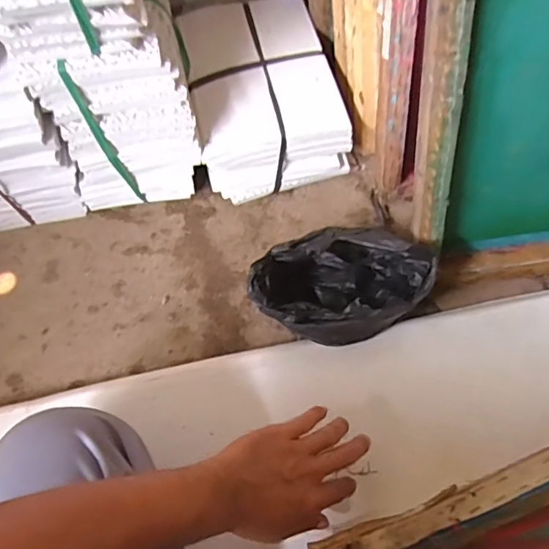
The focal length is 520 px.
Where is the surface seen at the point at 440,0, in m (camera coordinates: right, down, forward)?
(0.139, -0.230, 0.433)

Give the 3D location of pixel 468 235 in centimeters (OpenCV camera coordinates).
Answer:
(24.3, -4.9, 64.6)

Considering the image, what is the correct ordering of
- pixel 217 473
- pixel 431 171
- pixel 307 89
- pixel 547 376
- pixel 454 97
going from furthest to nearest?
pixel 307 89, pixel 547 376, pixel 431 171, pixel 454 97, pixel 217 473

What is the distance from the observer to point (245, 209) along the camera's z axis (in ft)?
2.396

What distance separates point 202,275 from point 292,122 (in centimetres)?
23.3

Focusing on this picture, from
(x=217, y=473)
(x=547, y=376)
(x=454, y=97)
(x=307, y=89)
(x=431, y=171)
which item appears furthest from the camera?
(x=307, y=89)

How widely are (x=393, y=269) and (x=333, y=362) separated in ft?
0.499

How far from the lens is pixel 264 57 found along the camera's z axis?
71.0 cm

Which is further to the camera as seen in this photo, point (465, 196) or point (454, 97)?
point (465, 196)

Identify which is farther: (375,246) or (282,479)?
(375,246)

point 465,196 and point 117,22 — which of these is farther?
point 465,196

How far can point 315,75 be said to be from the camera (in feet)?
2.283

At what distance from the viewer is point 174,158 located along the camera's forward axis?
2.171 ft

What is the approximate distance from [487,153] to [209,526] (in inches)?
18.50

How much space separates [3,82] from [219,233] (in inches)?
12.10

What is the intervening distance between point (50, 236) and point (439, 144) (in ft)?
1.704

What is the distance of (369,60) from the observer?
643 millimetres

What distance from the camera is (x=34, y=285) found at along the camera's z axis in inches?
26.89

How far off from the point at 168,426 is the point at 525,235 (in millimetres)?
498

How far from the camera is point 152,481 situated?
0.381 metres

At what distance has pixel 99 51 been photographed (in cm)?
52.8

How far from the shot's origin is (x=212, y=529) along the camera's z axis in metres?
0.412

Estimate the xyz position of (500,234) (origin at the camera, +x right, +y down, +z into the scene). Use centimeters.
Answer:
(28.5, -5.1, 65.2)
